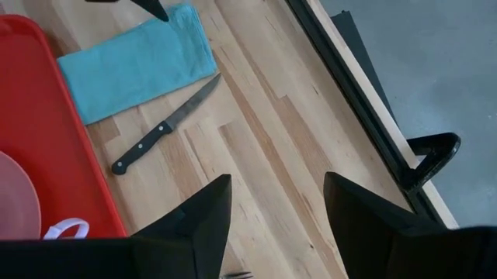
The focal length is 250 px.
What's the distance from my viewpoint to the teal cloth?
38.3 cm
